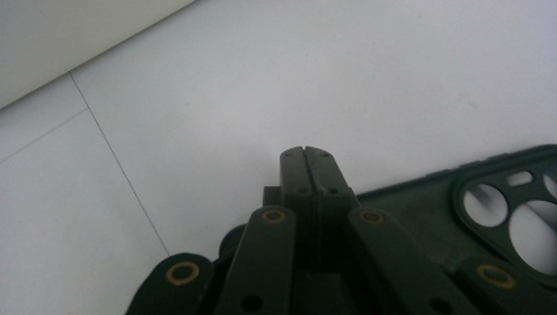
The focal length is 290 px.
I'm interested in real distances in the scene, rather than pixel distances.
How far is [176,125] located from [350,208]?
0.10 m

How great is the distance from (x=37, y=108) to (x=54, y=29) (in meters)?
0.05

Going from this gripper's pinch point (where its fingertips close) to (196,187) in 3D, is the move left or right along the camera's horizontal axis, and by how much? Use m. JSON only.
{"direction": "left", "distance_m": 0.048}

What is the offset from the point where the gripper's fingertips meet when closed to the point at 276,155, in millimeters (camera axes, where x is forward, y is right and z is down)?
(27, -10, -7)

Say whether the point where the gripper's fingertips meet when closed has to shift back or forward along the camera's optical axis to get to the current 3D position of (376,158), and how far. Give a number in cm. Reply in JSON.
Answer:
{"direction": "forward", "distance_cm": 2.4}

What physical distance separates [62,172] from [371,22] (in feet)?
0.59

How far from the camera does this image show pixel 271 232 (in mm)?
65

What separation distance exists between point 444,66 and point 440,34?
0.063ft

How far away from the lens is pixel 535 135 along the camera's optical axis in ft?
0.44

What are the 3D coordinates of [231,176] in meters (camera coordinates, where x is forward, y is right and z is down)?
(0.138, -0.022, 0.009)

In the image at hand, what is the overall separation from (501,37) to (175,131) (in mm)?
177

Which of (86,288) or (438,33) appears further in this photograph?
(438,33)

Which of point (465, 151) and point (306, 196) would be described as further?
point (465, 151)

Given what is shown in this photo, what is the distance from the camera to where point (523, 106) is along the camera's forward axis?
0.457 ft

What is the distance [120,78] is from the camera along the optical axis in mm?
154

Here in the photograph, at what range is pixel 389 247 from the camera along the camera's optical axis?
60mm

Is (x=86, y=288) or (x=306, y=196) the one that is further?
(x=86, y=288)

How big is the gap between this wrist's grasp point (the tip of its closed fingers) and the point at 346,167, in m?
0.03

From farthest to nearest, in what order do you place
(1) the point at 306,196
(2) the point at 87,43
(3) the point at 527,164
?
(2) the point at 87,43, (3) the point at 527,164, (1) the point at 306,196

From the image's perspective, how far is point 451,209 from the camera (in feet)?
0.39

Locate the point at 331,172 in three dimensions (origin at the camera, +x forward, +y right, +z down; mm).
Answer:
(89, 17, 5)

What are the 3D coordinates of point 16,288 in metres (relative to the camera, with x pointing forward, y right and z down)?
(0.130, -0.120, 0.060)

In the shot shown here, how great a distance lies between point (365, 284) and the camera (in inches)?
2.43

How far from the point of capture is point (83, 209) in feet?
0.45

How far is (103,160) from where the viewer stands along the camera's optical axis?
0.469ft

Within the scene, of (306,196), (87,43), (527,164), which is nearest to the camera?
(306,196)
